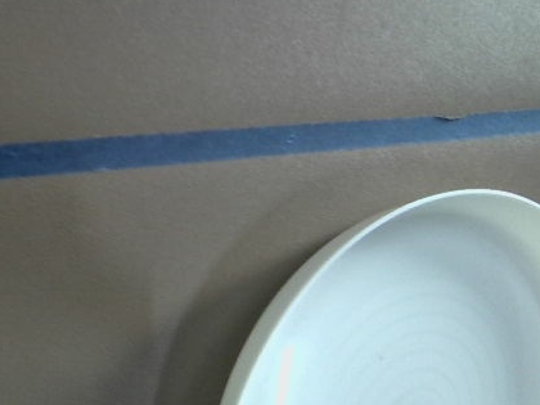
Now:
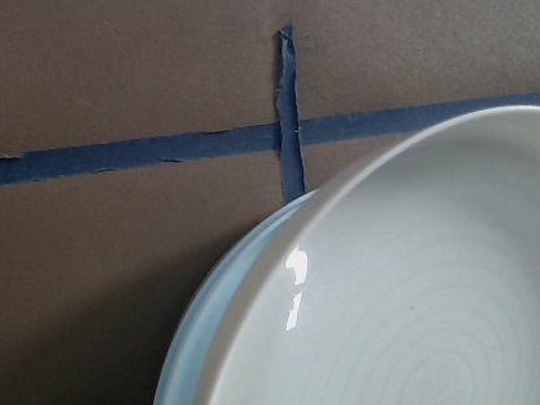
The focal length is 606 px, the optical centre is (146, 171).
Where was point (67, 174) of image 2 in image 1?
out of view
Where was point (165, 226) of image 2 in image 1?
out of view
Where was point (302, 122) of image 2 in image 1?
out of view
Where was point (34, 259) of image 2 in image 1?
out of view
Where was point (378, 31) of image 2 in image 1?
out of view
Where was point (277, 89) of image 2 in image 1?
out of view
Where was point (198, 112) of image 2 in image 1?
out of view
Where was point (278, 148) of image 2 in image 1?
out of view
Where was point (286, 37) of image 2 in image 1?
out of view
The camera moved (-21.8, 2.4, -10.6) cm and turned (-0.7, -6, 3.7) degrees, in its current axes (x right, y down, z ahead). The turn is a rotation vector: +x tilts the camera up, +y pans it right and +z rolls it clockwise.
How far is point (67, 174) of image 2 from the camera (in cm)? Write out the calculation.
Same point in image 1: out of view, so can't triangulate
Depth by eye ~ 20.3 cm
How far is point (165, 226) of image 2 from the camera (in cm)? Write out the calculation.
Same point in image 1: out of view, so can't triangulate
Depth by eye ~ 21.3 cm
